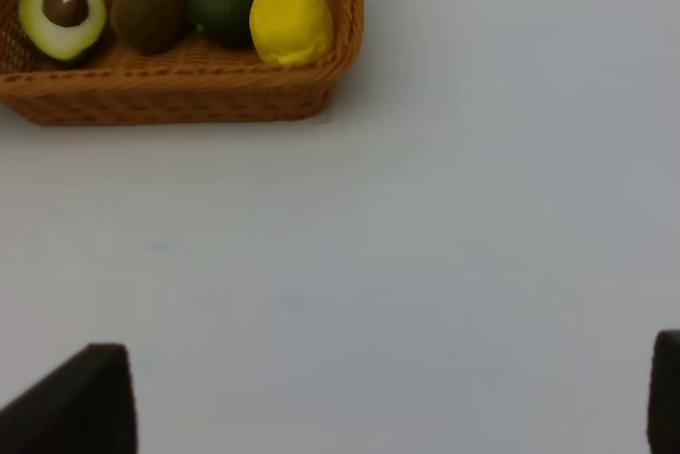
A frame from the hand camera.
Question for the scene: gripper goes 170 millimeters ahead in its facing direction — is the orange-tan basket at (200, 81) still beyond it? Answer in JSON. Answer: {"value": true}
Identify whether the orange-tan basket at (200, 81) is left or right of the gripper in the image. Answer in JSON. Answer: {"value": "left"}
